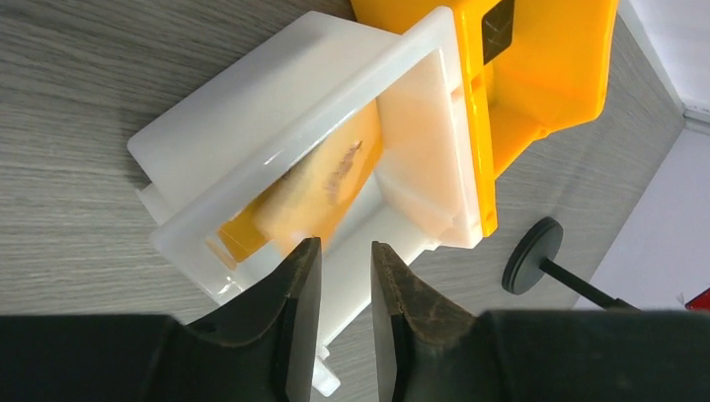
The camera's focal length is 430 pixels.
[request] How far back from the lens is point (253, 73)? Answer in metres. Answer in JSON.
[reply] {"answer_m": 0.173}
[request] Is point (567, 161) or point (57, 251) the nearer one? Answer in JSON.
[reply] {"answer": "point (57, 251)"}
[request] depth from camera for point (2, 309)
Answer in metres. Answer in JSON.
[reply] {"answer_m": 0.171}
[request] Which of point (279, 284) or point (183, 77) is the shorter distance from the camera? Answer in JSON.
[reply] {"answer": "point (279, 284)"}
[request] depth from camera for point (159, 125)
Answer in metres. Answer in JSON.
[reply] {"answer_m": 0.167}
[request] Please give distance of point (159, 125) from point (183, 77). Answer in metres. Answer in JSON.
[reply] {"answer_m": 0.023}
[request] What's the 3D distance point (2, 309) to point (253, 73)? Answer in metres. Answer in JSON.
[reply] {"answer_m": 0.140}
